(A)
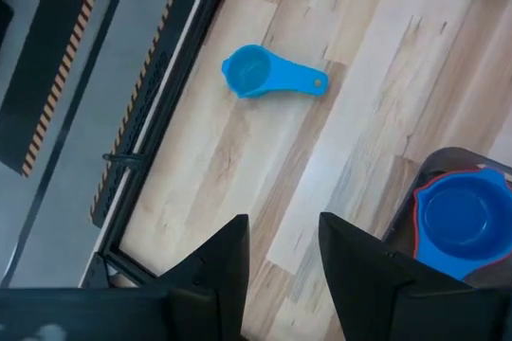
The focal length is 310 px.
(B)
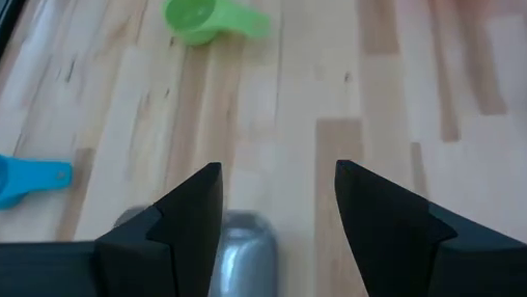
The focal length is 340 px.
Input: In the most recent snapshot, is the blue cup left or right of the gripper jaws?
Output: left
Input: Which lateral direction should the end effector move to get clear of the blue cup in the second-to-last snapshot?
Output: left
